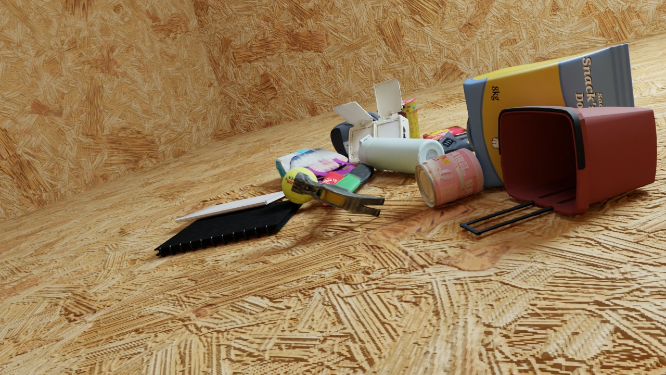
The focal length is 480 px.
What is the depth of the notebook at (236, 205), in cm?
100.2
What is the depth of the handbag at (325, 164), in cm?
103.0
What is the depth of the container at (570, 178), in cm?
55.2
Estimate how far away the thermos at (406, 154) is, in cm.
92.9
